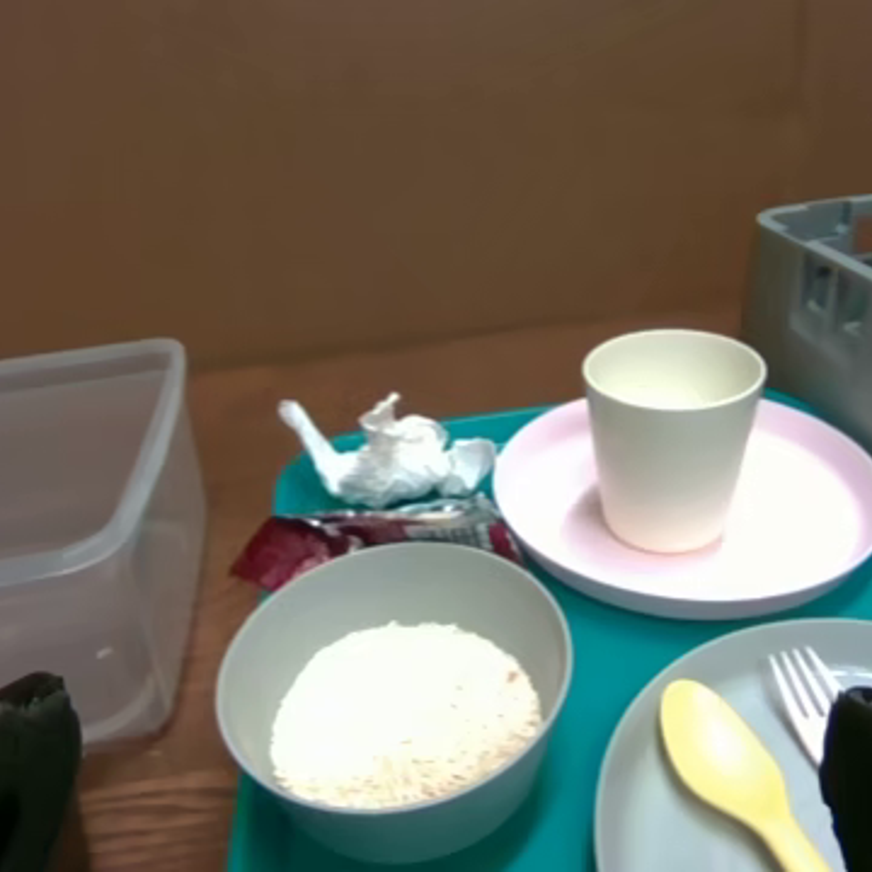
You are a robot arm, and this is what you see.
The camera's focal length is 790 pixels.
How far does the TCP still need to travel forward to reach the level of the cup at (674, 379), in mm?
Roughly 271 mm ahead of the tips.
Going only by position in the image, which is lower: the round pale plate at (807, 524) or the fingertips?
In the image, the fingertips appear lower than the round pale plate at (807, 524).
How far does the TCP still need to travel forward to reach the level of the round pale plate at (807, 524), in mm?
Roughly 245 mm ahead of the tips.
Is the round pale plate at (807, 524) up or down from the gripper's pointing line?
You'd move down.
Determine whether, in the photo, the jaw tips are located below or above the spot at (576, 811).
In the photo, the jaw tips are above the spot at (576, 811).
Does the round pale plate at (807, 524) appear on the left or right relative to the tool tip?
Right, I think.
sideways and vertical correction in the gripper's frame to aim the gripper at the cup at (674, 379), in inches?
Shift 4.1 in to the right and 2.5 in down.
